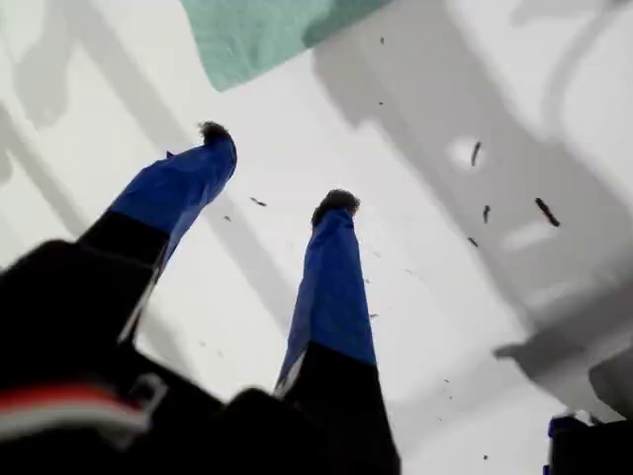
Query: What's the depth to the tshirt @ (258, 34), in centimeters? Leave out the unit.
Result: 23
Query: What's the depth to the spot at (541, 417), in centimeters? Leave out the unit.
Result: 27
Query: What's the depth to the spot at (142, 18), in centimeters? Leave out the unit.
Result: 26
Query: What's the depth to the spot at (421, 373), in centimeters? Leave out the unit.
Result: 30
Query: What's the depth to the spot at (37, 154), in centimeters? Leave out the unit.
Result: 36
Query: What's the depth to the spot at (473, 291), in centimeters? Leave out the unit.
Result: 25
